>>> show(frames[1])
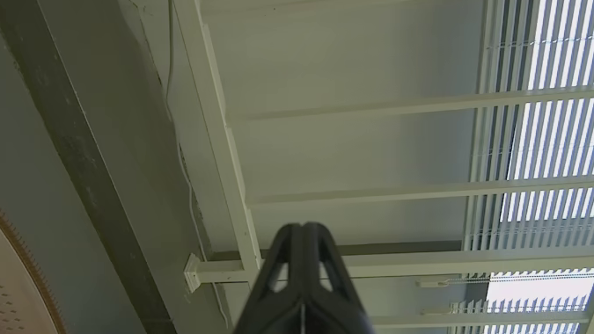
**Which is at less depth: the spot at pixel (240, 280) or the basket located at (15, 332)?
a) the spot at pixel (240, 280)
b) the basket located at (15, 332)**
b)

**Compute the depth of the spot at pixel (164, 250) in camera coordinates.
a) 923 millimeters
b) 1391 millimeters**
a)

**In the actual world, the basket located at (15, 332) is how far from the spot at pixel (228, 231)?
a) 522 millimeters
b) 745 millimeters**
b)

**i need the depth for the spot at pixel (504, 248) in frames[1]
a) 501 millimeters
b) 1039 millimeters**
b)

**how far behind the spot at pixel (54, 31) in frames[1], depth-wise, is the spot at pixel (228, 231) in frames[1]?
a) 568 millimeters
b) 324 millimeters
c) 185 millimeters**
a)

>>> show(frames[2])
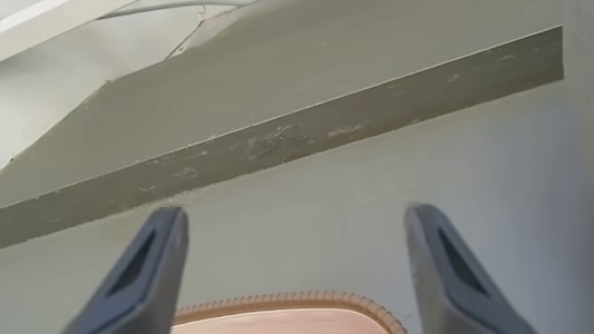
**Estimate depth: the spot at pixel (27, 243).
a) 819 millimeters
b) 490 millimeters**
a)

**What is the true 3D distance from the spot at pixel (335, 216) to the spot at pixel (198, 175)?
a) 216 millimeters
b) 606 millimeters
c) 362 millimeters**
a)

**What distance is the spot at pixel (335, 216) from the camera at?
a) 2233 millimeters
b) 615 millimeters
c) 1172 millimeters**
b)

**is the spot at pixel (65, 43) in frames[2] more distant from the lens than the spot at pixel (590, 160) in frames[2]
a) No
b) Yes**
b)

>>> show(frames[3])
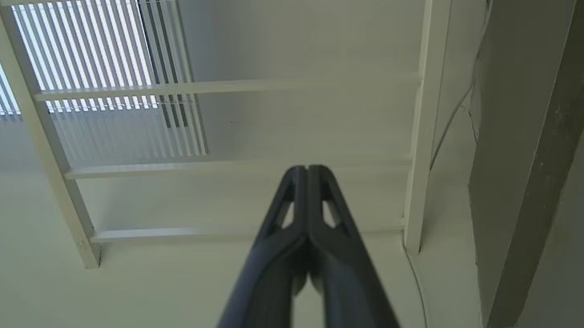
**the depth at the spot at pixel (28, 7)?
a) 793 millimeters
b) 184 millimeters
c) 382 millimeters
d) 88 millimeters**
a)

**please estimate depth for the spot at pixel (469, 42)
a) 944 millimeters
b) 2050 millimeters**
a)

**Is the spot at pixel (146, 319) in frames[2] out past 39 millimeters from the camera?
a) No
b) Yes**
b)

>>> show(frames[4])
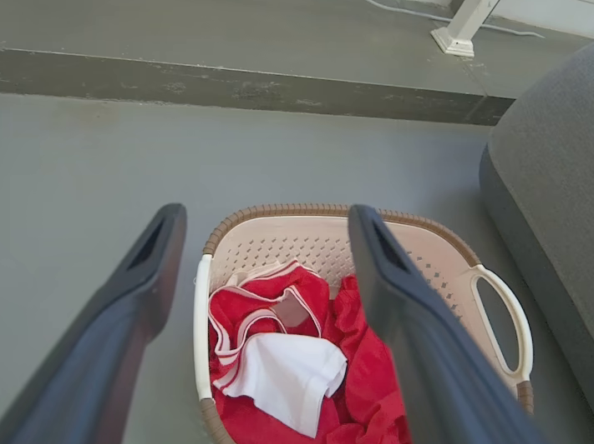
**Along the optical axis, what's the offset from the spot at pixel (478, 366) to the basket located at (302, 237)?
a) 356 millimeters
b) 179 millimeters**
a)

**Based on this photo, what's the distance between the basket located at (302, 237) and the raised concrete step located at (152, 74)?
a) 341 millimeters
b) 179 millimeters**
a)

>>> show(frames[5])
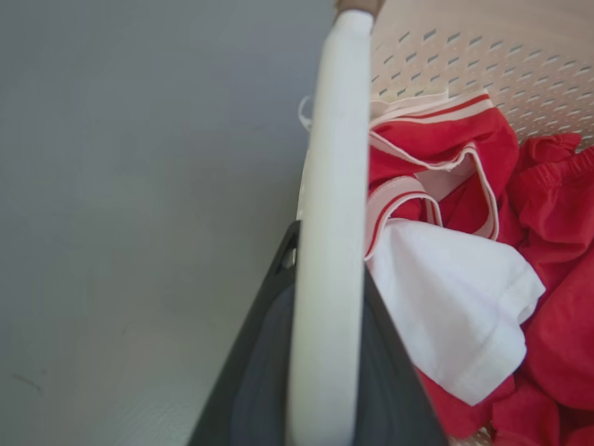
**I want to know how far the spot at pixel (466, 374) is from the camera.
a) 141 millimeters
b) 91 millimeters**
a)

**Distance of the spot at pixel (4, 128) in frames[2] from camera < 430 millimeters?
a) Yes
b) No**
b)

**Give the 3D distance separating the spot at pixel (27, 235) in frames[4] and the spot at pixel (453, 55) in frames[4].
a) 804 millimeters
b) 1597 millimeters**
a)

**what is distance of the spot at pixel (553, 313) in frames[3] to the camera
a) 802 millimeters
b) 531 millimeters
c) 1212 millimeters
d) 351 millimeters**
a)

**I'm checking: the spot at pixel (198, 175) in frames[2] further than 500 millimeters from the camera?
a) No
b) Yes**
b)

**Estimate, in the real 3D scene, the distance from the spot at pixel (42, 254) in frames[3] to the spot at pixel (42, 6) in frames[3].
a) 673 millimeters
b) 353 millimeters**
a)

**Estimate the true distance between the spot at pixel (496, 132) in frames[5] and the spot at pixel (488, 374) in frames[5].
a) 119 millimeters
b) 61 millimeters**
a)

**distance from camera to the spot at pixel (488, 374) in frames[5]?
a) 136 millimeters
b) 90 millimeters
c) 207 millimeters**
a)

